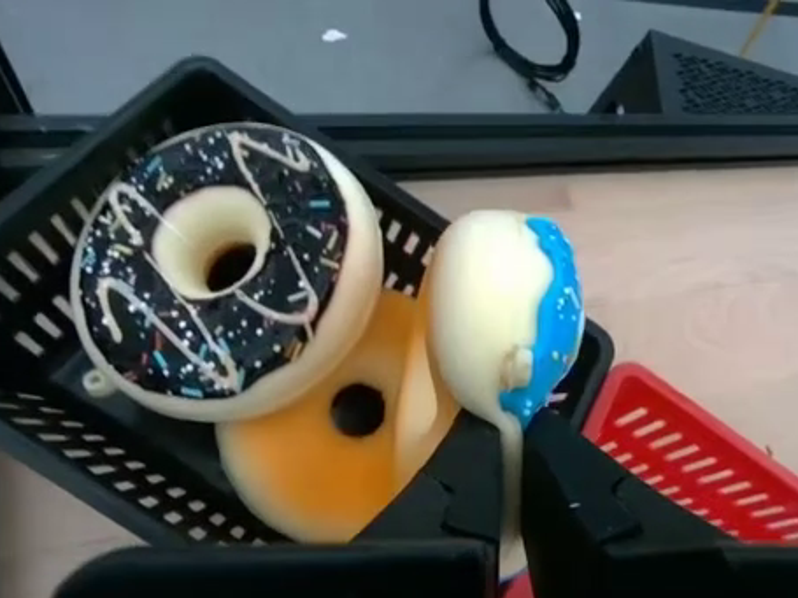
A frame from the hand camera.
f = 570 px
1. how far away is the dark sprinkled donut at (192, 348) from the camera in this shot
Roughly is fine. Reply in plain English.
Around 136 mm.
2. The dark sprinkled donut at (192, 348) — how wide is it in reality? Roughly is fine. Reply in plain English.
Approximately 71 mm.
